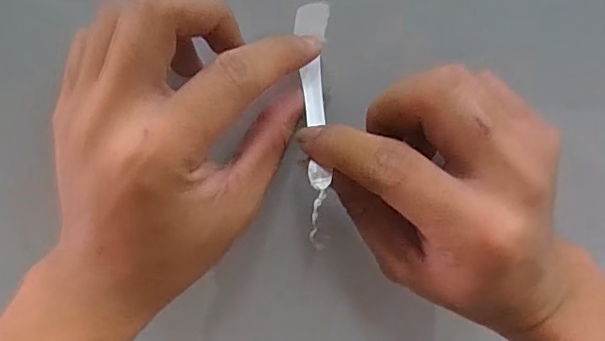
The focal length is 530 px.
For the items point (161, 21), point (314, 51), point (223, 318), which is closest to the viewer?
point (161, 21)

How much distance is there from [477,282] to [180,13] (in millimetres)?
149

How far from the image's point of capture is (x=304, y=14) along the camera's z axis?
0.234 m

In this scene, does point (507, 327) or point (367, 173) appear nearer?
point (367, 173)

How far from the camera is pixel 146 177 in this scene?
183 mm

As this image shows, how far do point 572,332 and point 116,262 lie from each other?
0.195 metres

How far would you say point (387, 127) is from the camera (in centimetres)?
20.8

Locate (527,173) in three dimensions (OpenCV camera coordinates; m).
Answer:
(0.084, 0.001, 0.194)

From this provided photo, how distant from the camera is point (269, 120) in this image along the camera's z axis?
9.00 inches

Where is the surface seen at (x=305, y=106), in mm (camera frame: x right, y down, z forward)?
(1, -28, 233)

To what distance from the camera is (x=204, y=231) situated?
0.210 metres

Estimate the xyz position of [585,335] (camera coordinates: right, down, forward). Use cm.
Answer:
(12.2, 7.1, 22.3)

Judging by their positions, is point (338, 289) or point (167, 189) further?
point (338, 289)

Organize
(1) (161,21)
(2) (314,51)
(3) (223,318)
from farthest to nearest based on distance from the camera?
(3) (223,318)
(2) (314,51)
(1) (161,21)

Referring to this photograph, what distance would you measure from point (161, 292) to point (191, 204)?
0.167ft

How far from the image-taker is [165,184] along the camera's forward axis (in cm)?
18.9

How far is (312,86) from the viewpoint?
23.6 centimetres

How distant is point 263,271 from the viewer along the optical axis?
297 millimetres

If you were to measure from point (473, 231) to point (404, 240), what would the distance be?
4.0 cm

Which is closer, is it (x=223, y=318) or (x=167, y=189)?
(x=167, y=189)

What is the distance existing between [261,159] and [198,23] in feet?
0.203

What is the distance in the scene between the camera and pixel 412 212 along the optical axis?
19.3 centimetres

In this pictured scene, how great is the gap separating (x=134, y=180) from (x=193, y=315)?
0.470 ft
